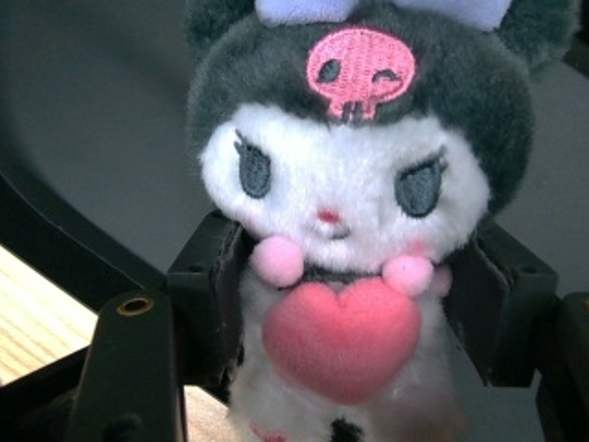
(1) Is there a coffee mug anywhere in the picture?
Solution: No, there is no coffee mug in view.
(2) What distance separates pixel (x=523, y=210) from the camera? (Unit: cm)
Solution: 13.3 centimetres
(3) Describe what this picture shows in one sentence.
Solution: A black and white plush character with a pink skull on its head and a pink heart on its front sits between two black gripper jaws, above a dark surface.
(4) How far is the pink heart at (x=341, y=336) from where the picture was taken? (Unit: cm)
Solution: 7.2 centimetres
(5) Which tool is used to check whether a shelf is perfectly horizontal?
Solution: A spirit level
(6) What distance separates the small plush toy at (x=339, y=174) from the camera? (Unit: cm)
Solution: 6.9 centimetres
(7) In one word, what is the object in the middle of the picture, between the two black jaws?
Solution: Toy
